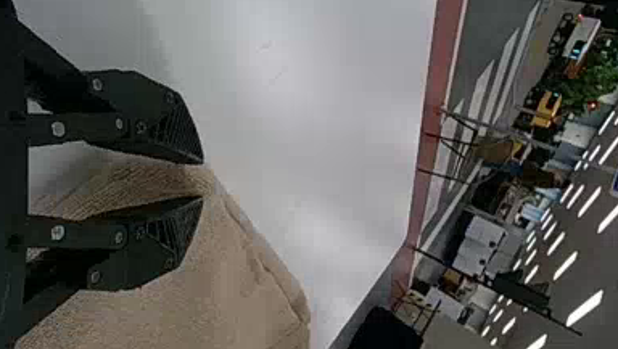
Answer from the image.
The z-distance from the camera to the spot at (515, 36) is 4.73 meters.
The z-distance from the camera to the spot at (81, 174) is 0.19 meters.
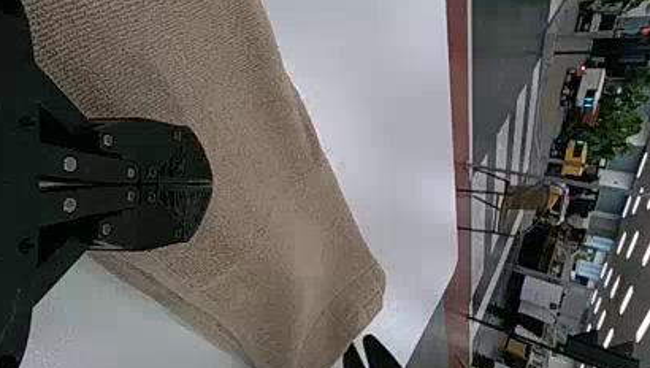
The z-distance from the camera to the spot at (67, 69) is 0.16 meters.
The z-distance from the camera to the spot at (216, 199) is 0.23 meters.
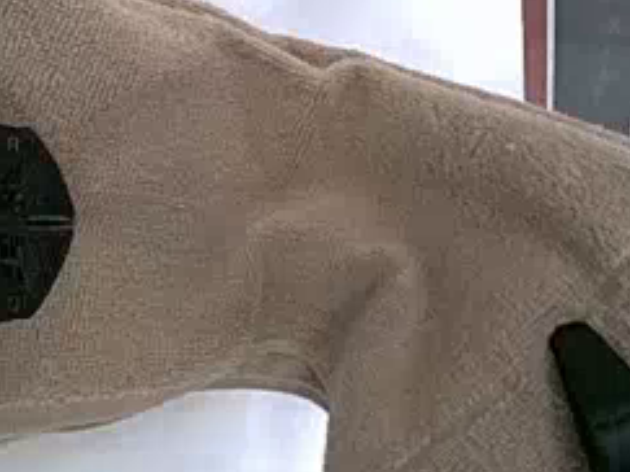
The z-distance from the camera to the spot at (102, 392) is 0.21 meters.
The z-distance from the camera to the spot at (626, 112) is 4.54 meters.
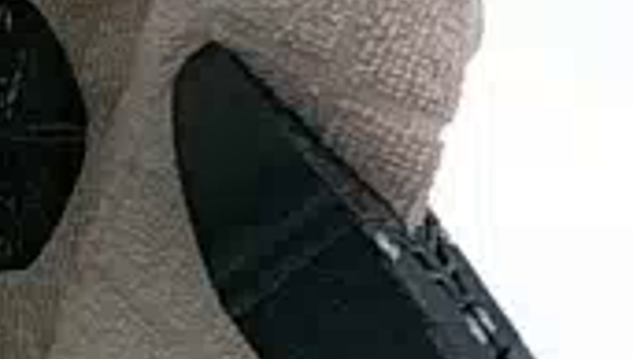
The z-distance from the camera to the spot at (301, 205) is 0.12 meters.
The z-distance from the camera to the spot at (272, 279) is 0.12 meters.
